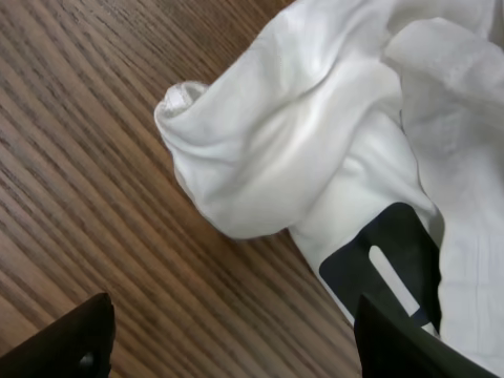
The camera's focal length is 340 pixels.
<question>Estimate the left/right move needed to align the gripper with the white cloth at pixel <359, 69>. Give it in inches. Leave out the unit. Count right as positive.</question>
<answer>1.6</answer>
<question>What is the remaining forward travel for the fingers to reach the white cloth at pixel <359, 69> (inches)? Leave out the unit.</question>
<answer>2.0</answer>
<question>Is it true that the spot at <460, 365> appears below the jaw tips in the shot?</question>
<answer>yes</answer>
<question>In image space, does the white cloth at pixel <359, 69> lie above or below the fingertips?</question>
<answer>above</answer>
